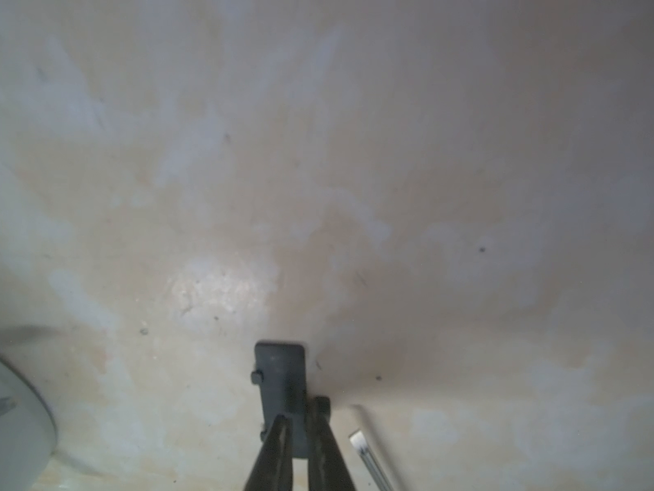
The black cover plate seen at <281, 373> appears at a camera distance of 8.8 cm.
Pixel <121, 148> and pixel <107, 369> differ in depth, and the closer of them is pixel <121, 148>.
The nearer to the camera, of pixel <243, 429> and pixel <47, 281>, is pixel <47, 281>.
Relative to the camera, pixel <196, 317> sits at a depth of 8.4 cm.
The camera is separated from pixel <295, 425> by 9.6 cm.
As far as I can tell, pixel <214, 252> is 7.5 cm from the camera.
Measured in 3D, the distance from the black cover plate seen at <281, 373> to pixel <47, 281> is 8.2 cm.
